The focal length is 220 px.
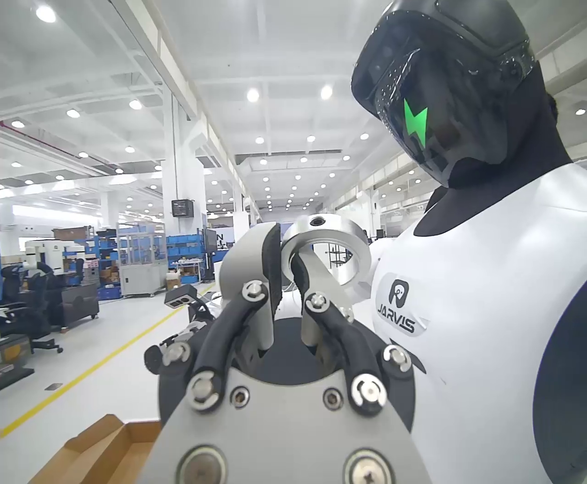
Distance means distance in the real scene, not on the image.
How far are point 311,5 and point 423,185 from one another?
5.885 m

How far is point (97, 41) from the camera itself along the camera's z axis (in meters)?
3.517

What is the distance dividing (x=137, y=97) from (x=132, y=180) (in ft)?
9.983

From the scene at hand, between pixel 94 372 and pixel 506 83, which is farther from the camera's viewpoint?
pixel 94 372

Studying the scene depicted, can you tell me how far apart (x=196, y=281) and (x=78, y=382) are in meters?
4.488

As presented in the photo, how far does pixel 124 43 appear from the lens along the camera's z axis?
11.848 feet

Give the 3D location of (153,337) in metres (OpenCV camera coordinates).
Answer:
(-1.882, 1.310, 3.044)

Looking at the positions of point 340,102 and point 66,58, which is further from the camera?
point 340,102

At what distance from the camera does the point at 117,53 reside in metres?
3.810

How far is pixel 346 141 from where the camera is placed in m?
7.010

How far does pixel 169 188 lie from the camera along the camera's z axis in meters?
5.446

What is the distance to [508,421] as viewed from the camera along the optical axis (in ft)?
0.468

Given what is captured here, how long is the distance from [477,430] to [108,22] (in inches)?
229.13

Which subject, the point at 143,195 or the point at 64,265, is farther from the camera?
the point at 143,195

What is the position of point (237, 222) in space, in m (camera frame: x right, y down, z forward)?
(-1.696, -0.803, 7.715)

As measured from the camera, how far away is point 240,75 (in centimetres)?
471.4

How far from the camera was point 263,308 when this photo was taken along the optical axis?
0.286 feet

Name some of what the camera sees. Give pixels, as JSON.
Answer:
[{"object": "large silver metal ring", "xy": [355, 250]}]
